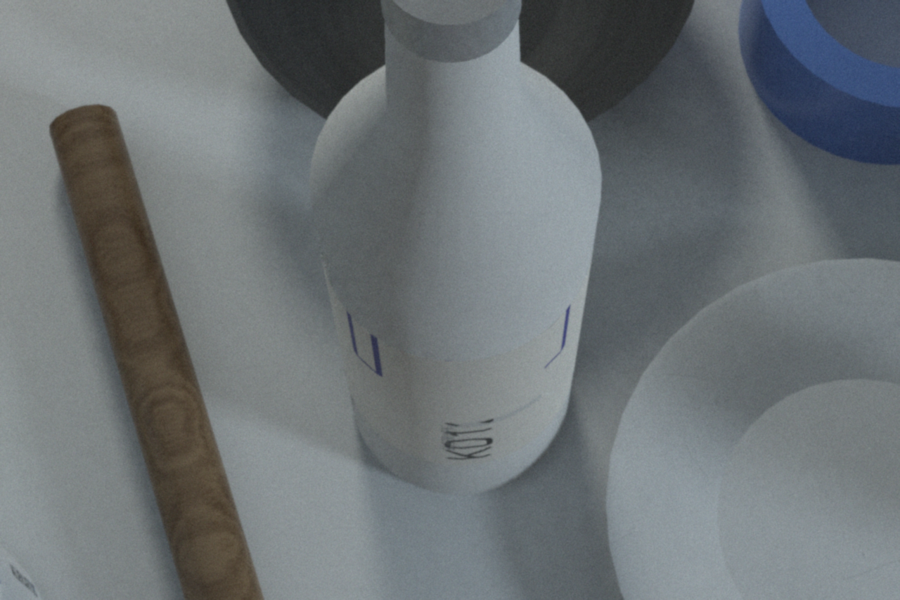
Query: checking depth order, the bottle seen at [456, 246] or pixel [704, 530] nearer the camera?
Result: the bottle seen at [456, 246]
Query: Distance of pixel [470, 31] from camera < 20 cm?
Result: no
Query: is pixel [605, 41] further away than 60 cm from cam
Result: yes
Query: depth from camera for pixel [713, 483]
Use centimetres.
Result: 66.8 cm
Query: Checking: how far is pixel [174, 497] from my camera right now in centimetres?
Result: 64.9 cm
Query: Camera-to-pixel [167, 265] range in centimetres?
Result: 70.3 cm
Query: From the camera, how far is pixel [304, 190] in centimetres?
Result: 71.2 cm
